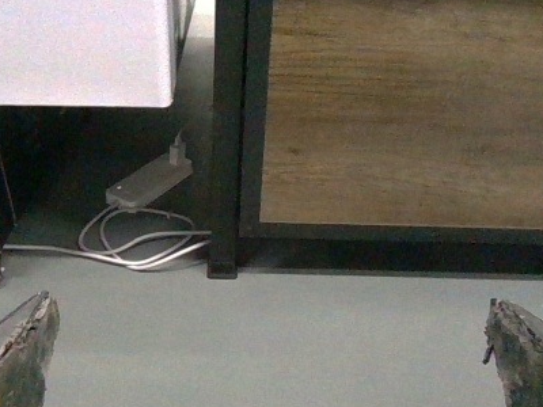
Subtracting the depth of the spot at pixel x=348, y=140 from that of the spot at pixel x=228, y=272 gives 133 mm.
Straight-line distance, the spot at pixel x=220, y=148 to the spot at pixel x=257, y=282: 271 mm.
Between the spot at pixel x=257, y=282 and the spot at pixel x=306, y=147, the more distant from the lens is the spot at pixel x=257, y=282.
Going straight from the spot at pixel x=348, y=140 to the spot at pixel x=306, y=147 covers 64 mm.
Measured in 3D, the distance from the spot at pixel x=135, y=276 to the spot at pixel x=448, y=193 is 547 mm.
